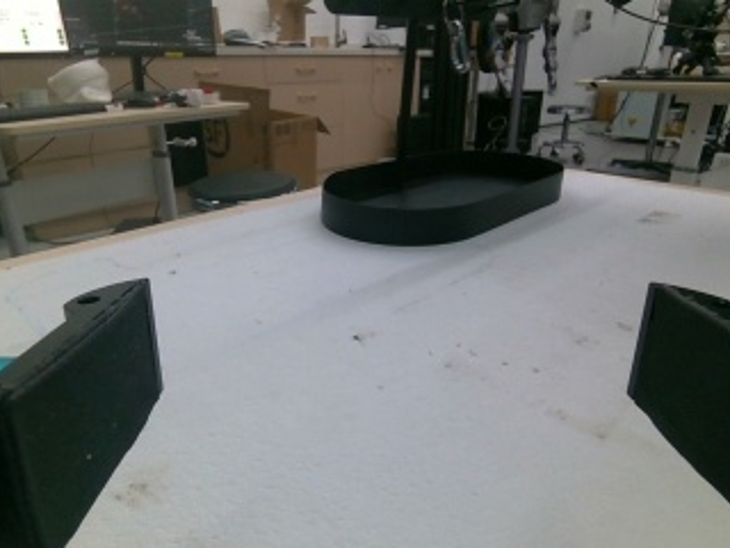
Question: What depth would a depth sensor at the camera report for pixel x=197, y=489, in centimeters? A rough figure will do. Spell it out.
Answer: Sixteen centimetres.

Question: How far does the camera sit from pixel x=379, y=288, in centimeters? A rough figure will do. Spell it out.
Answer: Thirty-two centimetres.

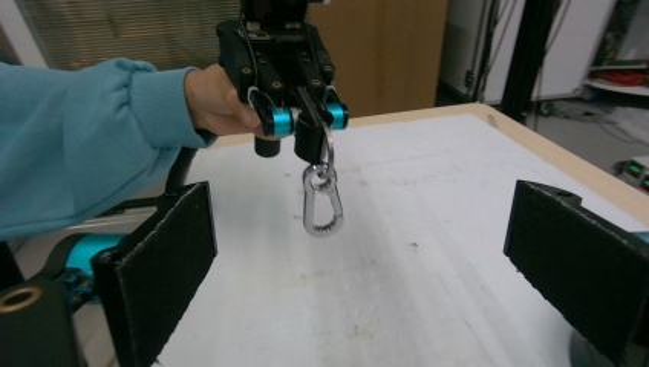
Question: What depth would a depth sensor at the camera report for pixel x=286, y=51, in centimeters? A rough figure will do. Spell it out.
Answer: Twenty-two centimetres.

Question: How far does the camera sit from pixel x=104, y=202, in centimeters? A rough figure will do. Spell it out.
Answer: Twenty-nine centimetres.

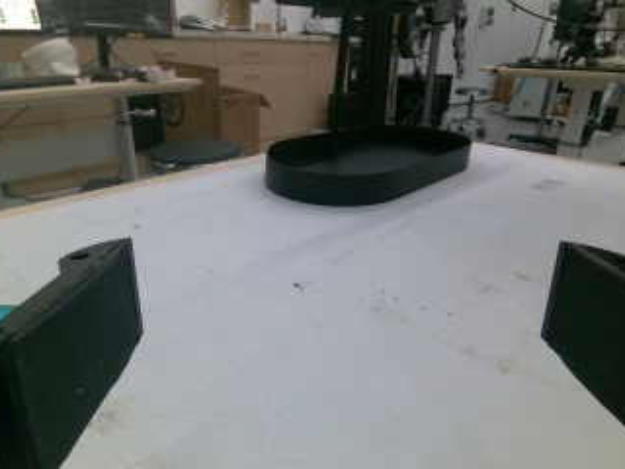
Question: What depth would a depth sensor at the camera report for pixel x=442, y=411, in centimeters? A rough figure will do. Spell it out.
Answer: Seventeen centimetres.

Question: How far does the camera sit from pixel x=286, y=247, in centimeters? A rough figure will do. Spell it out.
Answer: Thirty-one centimetres.

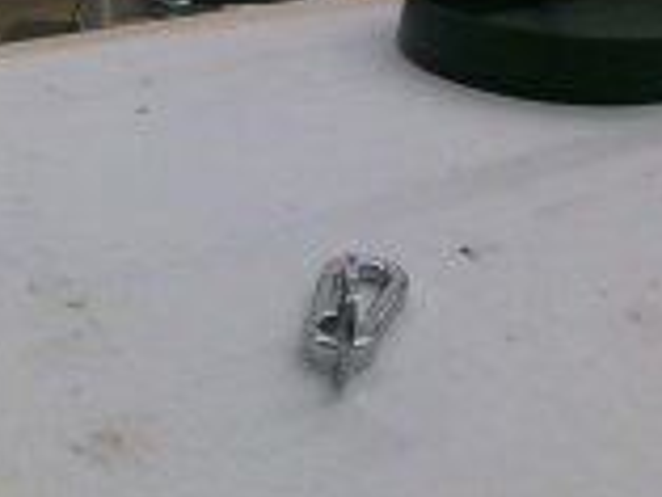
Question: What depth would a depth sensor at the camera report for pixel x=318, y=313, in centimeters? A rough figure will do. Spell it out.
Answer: Twenty-three centimetres.

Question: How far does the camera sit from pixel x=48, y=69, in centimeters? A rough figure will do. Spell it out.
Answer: Forty centimetres.

